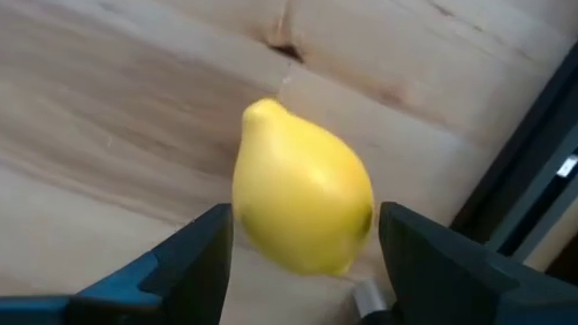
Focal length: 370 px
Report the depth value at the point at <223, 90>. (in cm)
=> It's roughly 12.9 cm from the lens.
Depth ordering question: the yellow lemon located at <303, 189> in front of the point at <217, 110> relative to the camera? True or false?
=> True
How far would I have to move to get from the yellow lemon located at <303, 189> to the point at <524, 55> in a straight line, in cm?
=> ~9.5 cm
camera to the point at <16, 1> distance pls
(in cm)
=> About 11.2 cm.
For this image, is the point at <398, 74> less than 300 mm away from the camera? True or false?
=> True
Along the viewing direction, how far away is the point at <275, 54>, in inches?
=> Depth: 5.0 in.
